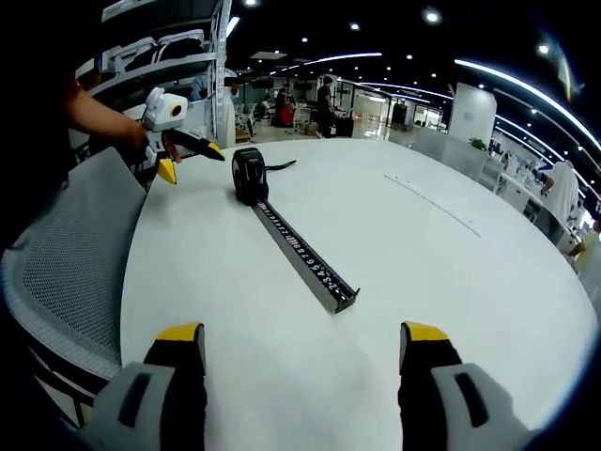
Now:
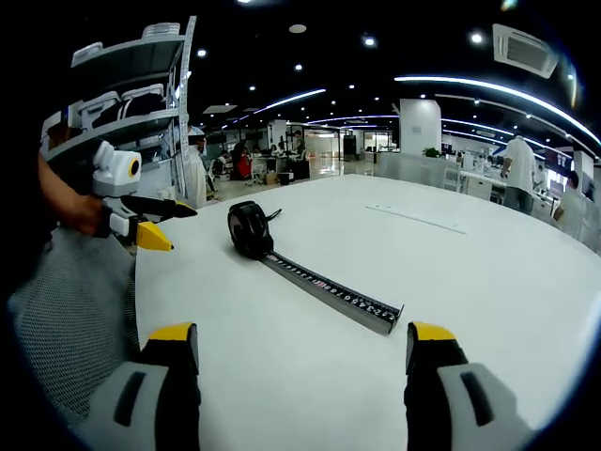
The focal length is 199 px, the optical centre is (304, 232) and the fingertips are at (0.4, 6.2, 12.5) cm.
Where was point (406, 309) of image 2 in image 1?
[369, 294]
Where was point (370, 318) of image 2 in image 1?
[323, 291]
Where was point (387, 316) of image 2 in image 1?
[339, 294]
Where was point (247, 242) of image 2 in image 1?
[242, 187]
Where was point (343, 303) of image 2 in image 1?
[304, 267]
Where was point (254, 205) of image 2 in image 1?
[255, 152]
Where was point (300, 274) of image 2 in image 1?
[279, 227]
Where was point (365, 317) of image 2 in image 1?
[320, 287]
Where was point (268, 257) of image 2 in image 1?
[258, 205]
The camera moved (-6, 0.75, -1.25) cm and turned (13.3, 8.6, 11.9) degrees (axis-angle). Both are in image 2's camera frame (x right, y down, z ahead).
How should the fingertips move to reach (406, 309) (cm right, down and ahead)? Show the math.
Same point in image 1: (369, 294)
Lens distortion: too large to triangulate
Depth by eye ≈ 19.6 cm
Right of the camera ≈ 11.7 cm
Down from the camera ≈ 8.9 cm
Offset = (right, down, depth) - fingertips = (11.7, 8.9, 19.6) - (0.4, 6.2, 12.5) = (11.3, 2.7, 7.1) cm
Between the fingers? no
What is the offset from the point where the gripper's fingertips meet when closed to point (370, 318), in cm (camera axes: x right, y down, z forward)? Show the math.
Same point in image 1: (323, 291)
Lens distortion: too large to triangulate
Depth by eye ≈ 18.2 cm
Right of the camera ≈ 6.7 cm
Down from the camera ≈ 8.8 cm
Offset = (right, down, depth) - fingertips = (6.7, 8.8, 18.2) - (0.4, 6.2, 12.5) = (6.3, 2.6, 5.7) cm
Between the fingers? no
